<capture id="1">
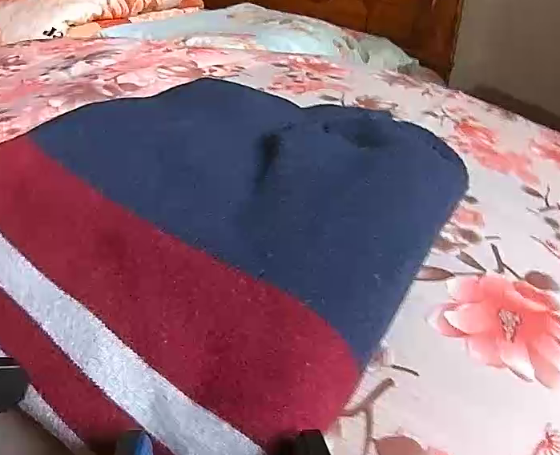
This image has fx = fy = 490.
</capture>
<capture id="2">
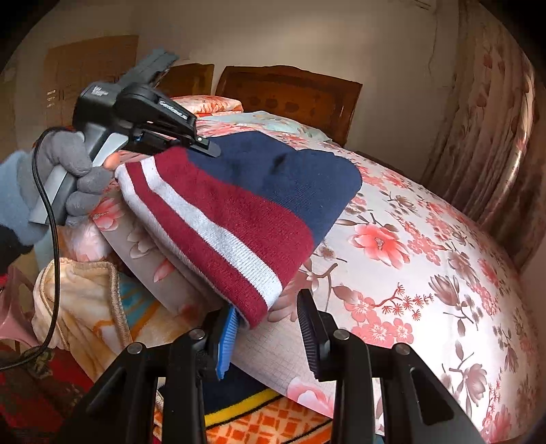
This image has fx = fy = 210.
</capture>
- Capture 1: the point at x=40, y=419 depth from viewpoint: 0.121 m.
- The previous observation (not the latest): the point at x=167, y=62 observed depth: 0.489 m.
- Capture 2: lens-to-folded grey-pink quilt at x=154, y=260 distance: 0.147 m.
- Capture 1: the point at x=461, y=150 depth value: 0.378 m.
